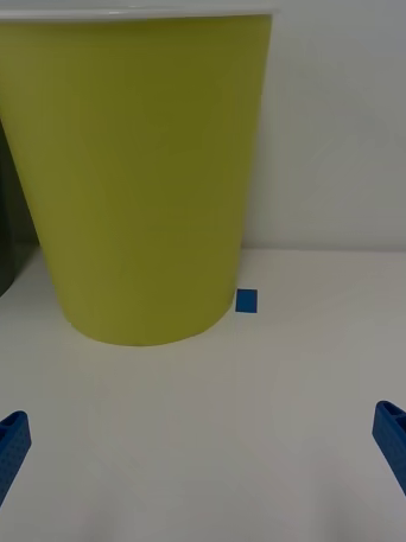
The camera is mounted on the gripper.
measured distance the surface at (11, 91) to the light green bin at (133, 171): 8.3 centimetres
